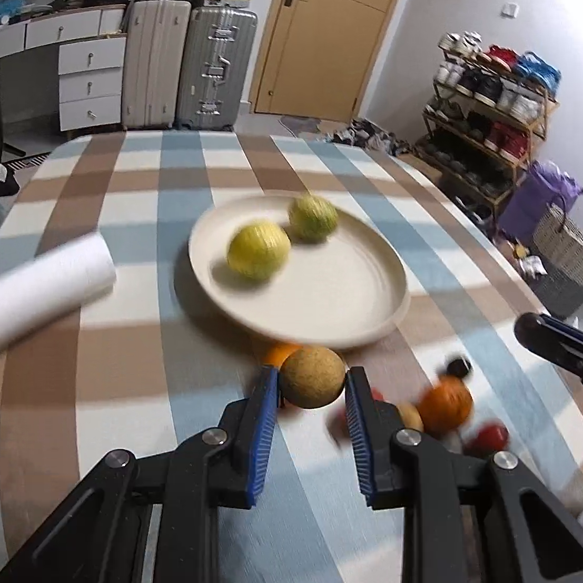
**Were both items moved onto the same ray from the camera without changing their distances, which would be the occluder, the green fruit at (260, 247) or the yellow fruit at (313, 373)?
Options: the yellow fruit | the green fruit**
the yellow fruit

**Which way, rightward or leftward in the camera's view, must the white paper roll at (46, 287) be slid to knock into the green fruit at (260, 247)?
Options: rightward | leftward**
rightward

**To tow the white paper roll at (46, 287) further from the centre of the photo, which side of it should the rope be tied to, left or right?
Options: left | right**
left

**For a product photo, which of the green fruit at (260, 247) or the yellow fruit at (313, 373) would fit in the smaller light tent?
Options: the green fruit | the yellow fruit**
the yellow fruit

